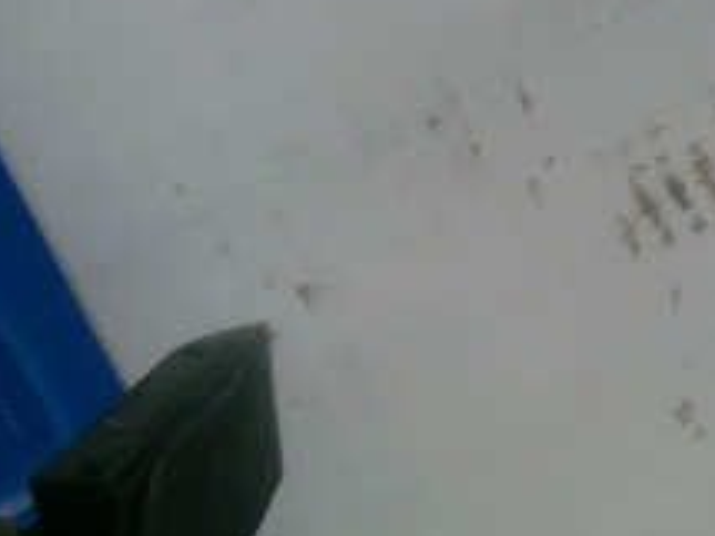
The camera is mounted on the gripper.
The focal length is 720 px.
(1) Work out how far pixel (61, 361) is from the camera's viewpoint. Answer in millimetres.
Solution: 264 millimetres
(2) the depth at the brown smudges at (710, 188), in millimetres?
Solution: 231 millimetres
(3) Need to know the nearer one: pixel (58, 534) or pixel (370, 188).
Solution: Pixel (58, 534)
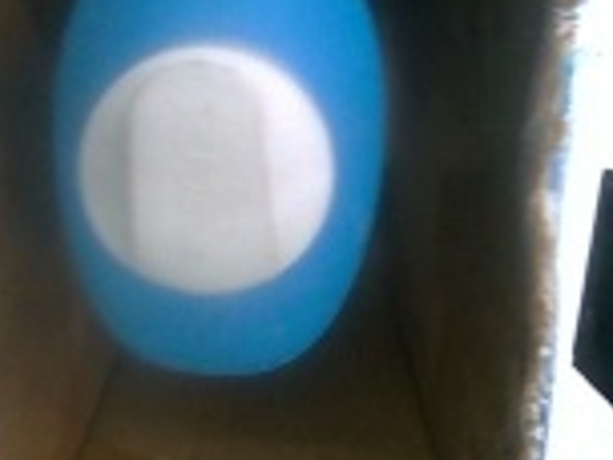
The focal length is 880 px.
(4) Work out how far the blue bottle at (219, 167) is from the camera's viewpoint. Answer in millimetres.
Solution: 106 millimetres
(5) the depth at pixel (610, 86), in millimetres?
Solution: 305 millimetres
(6) Need to know the nearer one: pixel (485, 365) or pixel (256, 139).
Solution: Pixel (256, 139)
